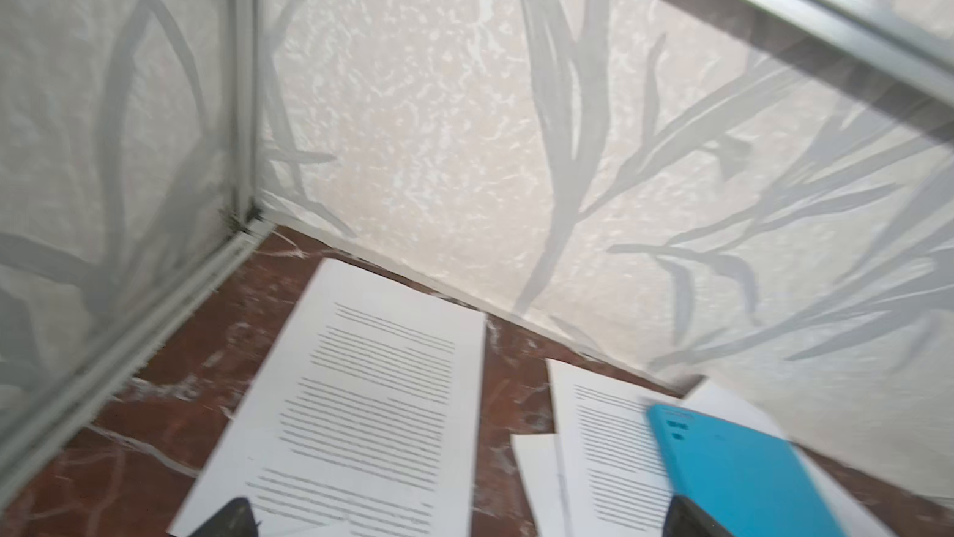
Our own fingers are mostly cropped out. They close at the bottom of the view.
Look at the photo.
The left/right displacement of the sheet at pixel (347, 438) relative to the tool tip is 9.4 cm to the left.
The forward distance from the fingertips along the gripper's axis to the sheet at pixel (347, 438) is 20.8 cm.
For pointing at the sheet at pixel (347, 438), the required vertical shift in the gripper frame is down.
